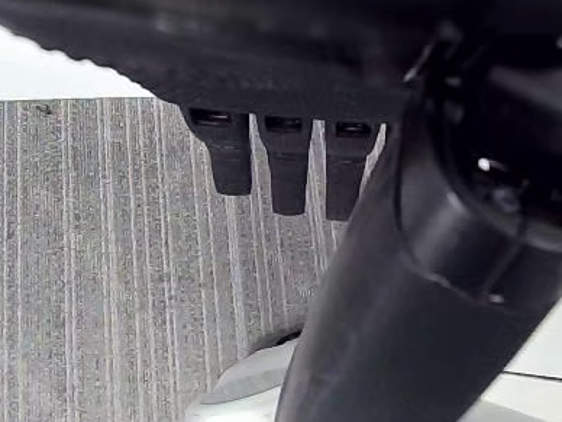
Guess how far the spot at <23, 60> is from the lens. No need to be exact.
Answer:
23 inches.
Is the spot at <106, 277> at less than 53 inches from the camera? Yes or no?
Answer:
Yes.
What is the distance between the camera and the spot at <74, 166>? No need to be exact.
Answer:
26 inches.
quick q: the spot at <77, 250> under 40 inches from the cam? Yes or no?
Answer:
Yes.
